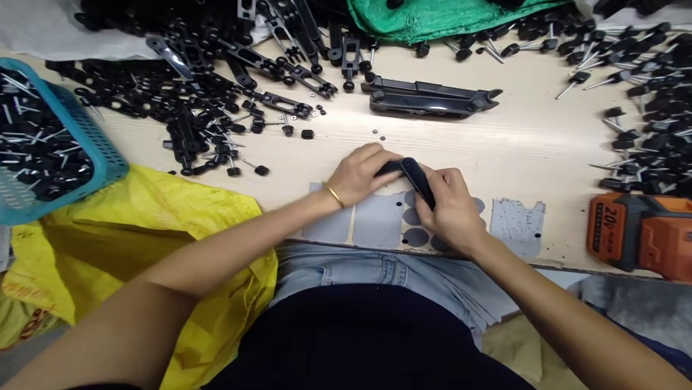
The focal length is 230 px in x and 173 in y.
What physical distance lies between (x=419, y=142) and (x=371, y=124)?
7.3 cm

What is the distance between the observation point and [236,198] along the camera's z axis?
0.329 meters

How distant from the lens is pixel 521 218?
315mm

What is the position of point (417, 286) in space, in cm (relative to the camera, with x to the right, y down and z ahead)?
(9.4, 15.4, 32.8)

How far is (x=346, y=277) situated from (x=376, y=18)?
43.2cm

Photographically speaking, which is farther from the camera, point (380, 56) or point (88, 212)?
point (88, 212)

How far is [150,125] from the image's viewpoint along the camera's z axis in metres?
0.335

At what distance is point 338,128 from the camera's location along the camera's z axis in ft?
1.019

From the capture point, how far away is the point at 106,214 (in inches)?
14.43

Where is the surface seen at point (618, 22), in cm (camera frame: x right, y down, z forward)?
(33.7, -27.9, 24.6)

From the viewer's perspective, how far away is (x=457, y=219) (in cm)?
25.7

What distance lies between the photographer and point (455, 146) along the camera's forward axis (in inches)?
11.89

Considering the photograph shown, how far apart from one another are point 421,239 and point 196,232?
0.303m

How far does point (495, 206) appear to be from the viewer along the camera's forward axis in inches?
12.34

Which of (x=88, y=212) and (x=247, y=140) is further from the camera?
(x=88, y=212)

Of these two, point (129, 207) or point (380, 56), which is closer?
point (380, 56)

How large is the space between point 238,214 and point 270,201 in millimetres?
48

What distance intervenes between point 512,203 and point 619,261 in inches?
5.10

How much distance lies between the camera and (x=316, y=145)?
0.319 metres

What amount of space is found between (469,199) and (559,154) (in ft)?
0.545

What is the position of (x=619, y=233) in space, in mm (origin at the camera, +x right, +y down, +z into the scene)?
(314, 56, 272)
